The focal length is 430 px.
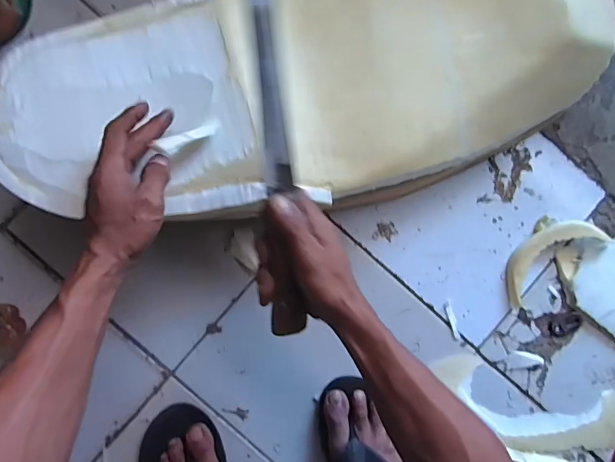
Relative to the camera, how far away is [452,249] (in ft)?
1.959

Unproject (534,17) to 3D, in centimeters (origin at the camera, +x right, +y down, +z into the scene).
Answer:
(25.0, -23.5, 46.3)

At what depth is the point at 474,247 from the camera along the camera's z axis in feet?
1.954

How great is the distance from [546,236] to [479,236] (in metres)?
0.088

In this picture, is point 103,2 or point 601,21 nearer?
point 601,21

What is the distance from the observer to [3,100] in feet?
1.517

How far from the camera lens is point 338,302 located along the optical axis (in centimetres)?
38.4

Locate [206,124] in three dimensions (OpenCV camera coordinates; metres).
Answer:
(-0.106, -0.112, 0.462)

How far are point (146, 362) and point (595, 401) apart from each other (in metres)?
0.625

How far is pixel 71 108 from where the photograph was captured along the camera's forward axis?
1.508ft

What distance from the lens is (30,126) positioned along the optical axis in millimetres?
461

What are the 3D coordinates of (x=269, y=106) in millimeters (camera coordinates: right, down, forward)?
(-32, -107, 374)

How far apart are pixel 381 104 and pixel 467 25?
0.414 ft

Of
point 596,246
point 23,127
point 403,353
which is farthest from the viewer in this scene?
point 596,246

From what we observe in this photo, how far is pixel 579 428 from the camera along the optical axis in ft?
1.922

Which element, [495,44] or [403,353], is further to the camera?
[495,44]

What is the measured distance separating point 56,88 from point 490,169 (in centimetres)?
54.3

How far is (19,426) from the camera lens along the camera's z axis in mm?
309

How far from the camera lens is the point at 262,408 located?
1.951 ft

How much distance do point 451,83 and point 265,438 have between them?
0.513m

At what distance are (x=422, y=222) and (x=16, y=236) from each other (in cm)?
55.1

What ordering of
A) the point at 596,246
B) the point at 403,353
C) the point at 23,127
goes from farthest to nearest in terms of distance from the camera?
the point at 596,246 → the point at 23,127 → the point at 403,353

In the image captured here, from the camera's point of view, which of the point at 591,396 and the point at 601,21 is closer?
the point at 601,21
